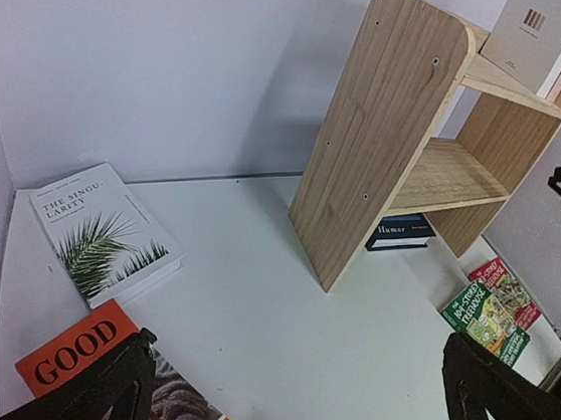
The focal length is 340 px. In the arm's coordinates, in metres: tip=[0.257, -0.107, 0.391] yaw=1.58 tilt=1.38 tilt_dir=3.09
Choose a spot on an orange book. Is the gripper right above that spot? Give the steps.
Orange book: at (63, 358)
Going straight down, the gripper lands: below the image
Error right in the image: about -0.204 m
Error up in the image: about 0.080 m
Image right, in the arm's axes = (cos(yaw), sin(yaw)) = (cos(1.58), sin(1.58)) = (-0.009, 1.000)
Image up, in the arm's axes = (-sin(yaw), cos(yaw)) = (-1.000, -0.009)
Move = error right * image right + error up * image up = -0.204 * (-0.009, 1.000) + 0.080 * (-1.000, -0.009) = (-0.078, -0.205) m
Target = tip + move = (0.257, -0.107) + (-0.078, -0.205) = (0.179, -0.312) m
Distance to move = sqrt((-0.078)^2 + (-0.205)^2) = 0.219 m
Lined up (within 0.02 m)? 0.219 >= 0.02, so no
